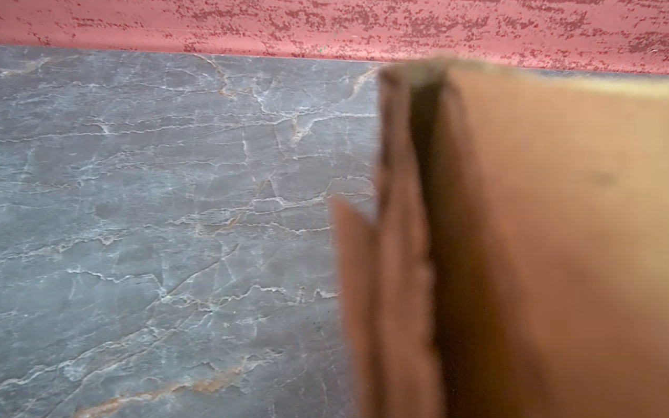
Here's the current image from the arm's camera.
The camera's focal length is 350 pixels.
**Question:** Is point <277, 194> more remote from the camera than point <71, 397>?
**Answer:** Yes

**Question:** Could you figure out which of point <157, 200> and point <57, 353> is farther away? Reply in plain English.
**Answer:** Point <157, 200>.

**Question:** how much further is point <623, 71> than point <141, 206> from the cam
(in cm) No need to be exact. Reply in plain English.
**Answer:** 8 centimetres more distance.

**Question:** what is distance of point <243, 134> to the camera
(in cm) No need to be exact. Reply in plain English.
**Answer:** 27 centimetres, roughly.

